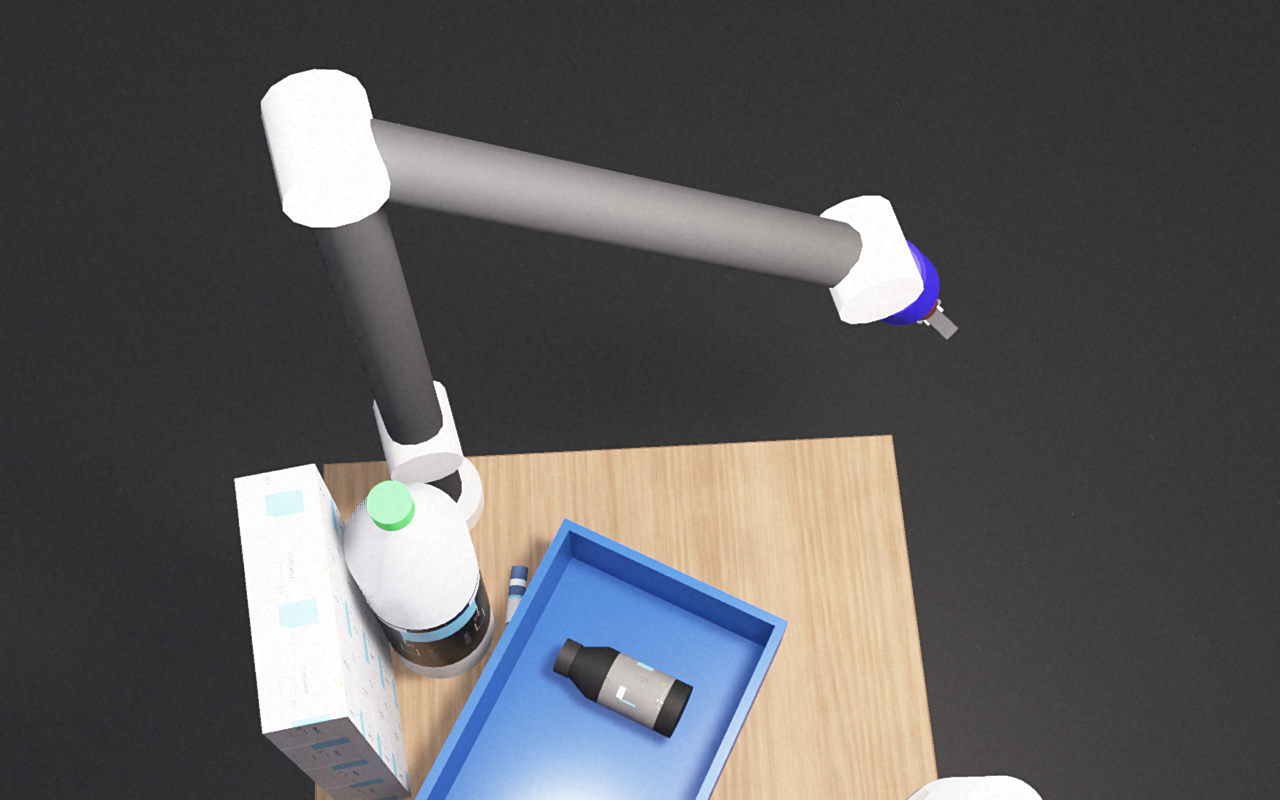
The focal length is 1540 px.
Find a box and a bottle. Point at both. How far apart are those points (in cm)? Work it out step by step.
Box: pixel (317, 641), depth ≈ 98.0 cm
Bottle: pixel (625, 685), depth ≈ 123.2 cm
Gap across the image ≈ 20.8 cm
Depth gap = 123.2 - 98.0 = 25.2 cm
Total distance = sqrt(gap across the image^2 + depth gap^2) = sqrt(20.8^2 + 25.2^2) = 32.7 cm
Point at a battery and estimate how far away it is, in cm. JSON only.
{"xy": [516, 589], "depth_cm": 129.9}
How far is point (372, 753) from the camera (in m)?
1.071
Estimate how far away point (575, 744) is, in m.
1.258
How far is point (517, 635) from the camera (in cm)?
123.7
